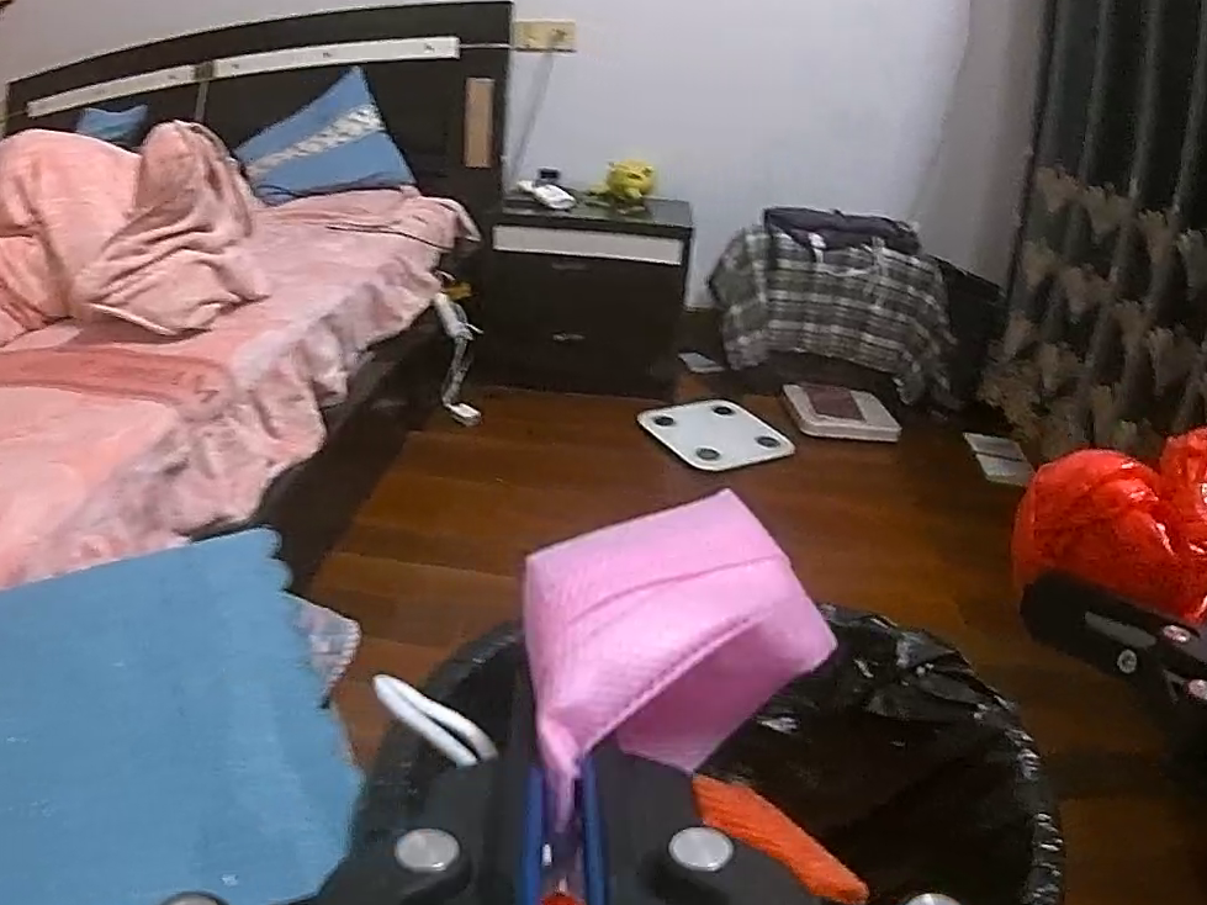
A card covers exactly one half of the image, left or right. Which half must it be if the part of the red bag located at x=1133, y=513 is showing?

Left

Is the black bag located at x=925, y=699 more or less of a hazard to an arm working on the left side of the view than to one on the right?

Less

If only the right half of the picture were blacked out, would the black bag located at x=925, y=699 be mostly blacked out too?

Yes

